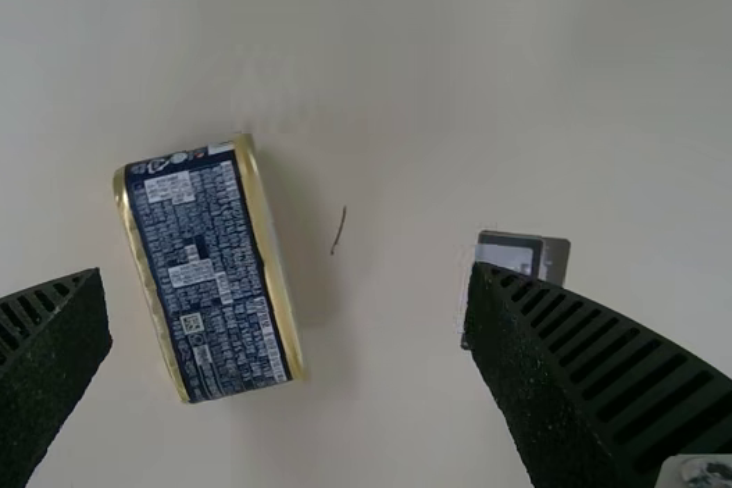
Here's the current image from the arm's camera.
A ruler laid along the can at x=211, y=282 would read about 9.1 cm.
The can at x=211, y=282 has a depth from the camera of 19.4 cm.
The real-world width of the can at x=211, y=282 is close to 4.8 cm.
